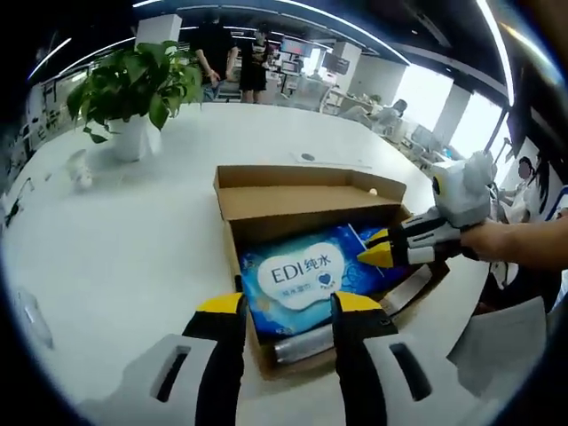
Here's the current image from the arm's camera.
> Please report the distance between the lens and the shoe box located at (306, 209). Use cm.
Depth: 23.2 cm.
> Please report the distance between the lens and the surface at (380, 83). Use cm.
Depth: 439.7 cm.
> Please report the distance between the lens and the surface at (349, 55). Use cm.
Depth: 436.0 cm.
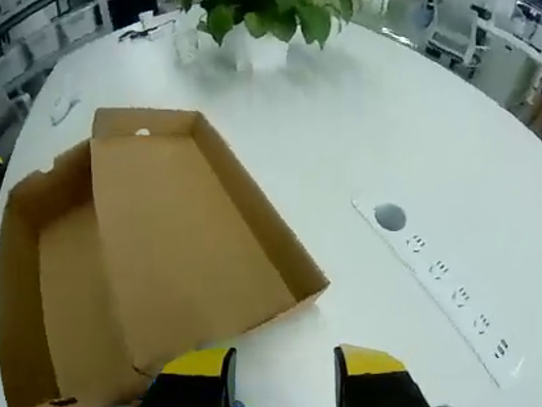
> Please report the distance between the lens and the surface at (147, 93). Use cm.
Depth: 55.1 cm.
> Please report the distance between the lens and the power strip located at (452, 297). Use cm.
Depth: 24.2 cm.
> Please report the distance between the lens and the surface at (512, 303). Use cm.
Depth: 22.5 cm.
